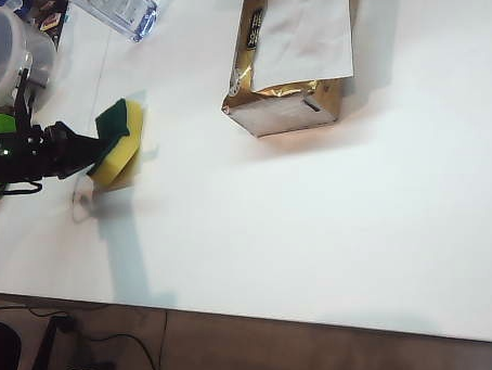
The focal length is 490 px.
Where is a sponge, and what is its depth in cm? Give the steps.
Position in the image: (120, 143)
Edge pixels: (109, 186), (123, 99)
Apparent span = sqrt((123 - 109)^2 + (186 - 99)^2) = 88 px
Physical span: about 11.4 cm
Distance = focal length * physical span / apparent span = 490 * 11.4 / 88 = 63.5 cm
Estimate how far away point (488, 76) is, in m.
0.353
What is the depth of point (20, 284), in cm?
76.5
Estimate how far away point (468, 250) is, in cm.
33.2
